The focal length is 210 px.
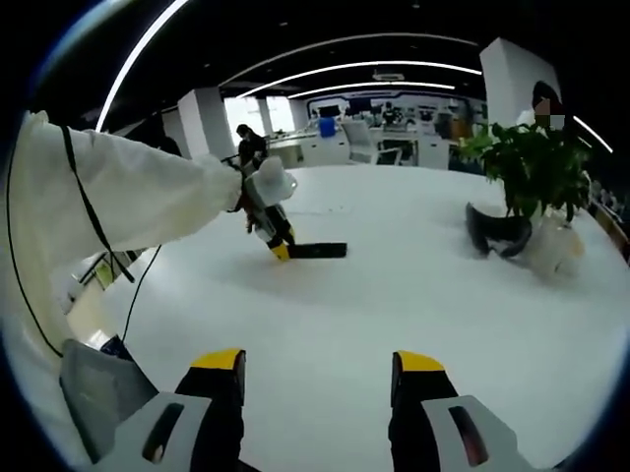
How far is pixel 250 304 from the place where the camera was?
346 mm

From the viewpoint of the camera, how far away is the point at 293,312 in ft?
1.05

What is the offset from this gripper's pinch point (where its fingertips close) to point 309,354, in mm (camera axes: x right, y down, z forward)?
(-20, 80, 128)

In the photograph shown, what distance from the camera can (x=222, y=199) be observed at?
309 millimetres

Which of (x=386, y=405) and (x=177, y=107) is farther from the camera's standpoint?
(x=177, y=107)

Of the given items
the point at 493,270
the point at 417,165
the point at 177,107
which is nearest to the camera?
the point at 493,270

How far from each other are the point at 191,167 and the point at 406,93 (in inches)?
218.94

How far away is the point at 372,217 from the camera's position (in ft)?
1.73

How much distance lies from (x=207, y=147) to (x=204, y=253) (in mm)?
3359

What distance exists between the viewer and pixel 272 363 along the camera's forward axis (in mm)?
250

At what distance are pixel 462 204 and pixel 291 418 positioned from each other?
2.273ft

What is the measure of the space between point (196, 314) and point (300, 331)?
215 mm

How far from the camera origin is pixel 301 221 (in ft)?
1.86

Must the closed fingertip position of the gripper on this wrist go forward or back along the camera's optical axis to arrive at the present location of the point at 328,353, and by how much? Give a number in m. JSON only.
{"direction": "forward", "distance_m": 0.125}

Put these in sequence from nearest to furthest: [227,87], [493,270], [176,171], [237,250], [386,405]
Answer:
[386,405]
[176,171]
[493,270]
[237,250]
[227,87]

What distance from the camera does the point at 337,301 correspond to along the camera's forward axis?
0.33 m

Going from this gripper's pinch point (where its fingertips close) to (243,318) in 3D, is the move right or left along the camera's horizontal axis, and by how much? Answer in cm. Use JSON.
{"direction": "left", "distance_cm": 13.3}

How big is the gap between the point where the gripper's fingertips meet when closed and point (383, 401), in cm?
14.4

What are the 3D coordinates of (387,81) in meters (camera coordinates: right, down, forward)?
(1.712, -4.168, 3.515)

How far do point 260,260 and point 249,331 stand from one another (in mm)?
188

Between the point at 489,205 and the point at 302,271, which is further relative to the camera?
the point at 489,205

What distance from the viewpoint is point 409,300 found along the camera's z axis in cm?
29.8

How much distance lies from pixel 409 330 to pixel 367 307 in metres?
0.08

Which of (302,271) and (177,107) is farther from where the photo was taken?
(177,107)

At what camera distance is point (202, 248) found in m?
0.55

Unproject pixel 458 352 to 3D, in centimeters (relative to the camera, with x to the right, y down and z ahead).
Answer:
(18.9, 13.3, 20.7)

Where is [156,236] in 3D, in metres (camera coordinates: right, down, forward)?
(-0.236, -0.025, 0.239)
